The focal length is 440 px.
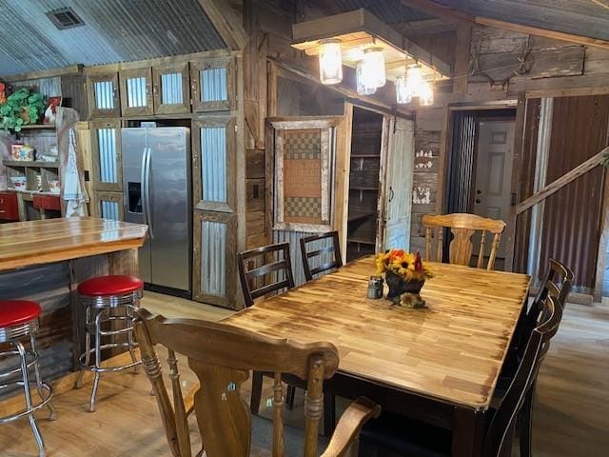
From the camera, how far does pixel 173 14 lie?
12.8 feet

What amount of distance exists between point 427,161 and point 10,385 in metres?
4.95

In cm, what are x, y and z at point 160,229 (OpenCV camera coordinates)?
(-149, 1, 461)

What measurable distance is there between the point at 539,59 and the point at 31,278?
5154mm

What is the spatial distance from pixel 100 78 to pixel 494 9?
395 cm

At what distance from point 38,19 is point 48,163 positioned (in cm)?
165

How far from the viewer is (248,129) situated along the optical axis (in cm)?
409

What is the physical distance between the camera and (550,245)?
485 centimetres

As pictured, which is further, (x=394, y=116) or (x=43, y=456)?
(x=394, y=116)

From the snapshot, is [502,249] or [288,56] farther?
[502,249]

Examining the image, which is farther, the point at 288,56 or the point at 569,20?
the point at 288,56

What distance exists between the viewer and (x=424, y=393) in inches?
51.7

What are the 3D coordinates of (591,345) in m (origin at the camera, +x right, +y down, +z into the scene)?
(2.31, 0.94, 3.57)

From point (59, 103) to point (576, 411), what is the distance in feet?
18.9

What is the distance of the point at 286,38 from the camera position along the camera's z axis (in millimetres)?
4414

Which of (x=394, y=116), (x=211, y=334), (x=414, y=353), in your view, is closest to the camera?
(x=211, y=334)

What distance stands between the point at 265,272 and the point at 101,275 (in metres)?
1.26

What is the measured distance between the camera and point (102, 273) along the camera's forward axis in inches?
116

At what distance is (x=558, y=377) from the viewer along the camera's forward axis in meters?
3.04

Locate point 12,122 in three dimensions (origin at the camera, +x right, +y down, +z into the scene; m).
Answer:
(-3.69, -1.34, 5.62)

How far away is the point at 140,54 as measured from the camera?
4.44 m

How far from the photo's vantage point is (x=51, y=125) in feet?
17.4

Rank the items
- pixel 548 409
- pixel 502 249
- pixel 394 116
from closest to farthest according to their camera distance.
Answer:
pixel 548 409 → pixel 394 116 → pixel 502 249
